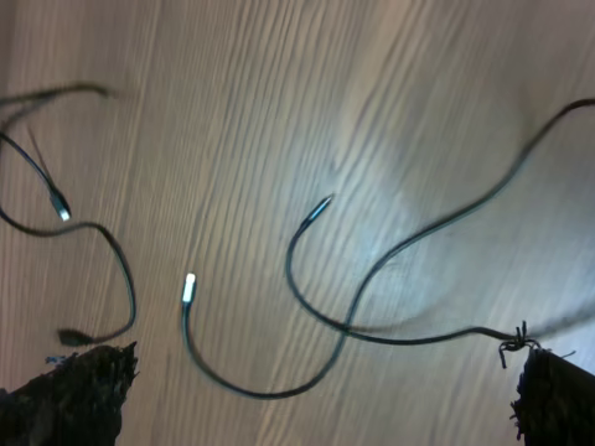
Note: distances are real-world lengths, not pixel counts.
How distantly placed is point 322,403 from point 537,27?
38.9cm

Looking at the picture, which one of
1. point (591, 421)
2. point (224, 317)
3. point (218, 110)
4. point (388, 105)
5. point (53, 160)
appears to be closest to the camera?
point (591, 421)

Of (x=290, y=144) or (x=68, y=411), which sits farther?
(x=290, y=144)

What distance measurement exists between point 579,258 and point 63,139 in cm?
51.8

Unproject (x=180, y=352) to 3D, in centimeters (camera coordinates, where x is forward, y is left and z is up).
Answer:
(44.7, 12.6, -14.1)

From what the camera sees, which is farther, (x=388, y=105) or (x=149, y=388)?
(x=149, y=388)

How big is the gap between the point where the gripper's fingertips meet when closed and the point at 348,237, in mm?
281

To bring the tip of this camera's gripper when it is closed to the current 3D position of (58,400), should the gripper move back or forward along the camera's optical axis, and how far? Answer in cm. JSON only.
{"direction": "back", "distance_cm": 2.1}

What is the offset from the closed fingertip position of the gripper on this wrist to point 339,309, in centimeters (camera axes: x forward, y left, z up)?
(29.0, -3.3, -4.8)

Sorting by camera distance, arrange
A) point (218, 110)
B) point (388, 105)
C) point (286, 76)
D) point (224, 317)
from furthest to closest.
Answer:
1. point (224, 317)
2. point (218, 110)
3. point (286, 76)
4. point (388, 105)

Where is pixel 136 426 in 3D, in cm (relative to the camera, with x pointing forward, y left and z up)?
(48.1, 18.5, -23.7)

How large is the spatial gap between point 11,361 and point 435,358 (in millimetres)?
509

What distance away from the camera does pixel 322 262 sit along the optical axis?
383 millimetres

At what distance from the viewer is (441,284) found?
353mm

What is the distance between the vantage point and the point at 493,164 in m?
0.325

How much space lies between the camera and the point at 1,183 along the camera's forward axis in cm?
48.4

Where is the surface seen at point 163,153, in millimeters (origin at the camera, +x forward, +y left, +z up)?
(417, 135, 71)

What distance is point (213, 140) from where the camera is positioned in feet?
1.306

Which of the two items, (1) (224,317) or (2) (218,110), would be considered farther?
(1) (224,317)

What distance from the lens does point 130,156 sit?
0.429 m

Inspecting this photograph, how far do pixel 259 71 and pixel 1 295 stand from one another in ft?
1.371

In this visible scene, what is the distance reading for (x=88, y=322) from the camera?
1.570 feet

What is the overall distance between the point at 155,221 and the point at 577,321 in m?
0.409

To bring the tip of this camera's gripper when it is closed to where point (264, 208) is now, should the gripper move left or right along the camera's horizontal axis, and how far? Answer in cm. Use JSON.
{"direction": "left", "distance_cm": 3.8}

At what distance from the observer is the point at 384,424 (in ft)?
1.275

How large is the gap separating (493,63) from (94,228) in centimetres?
42.8

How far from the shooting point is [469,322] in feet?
1.148
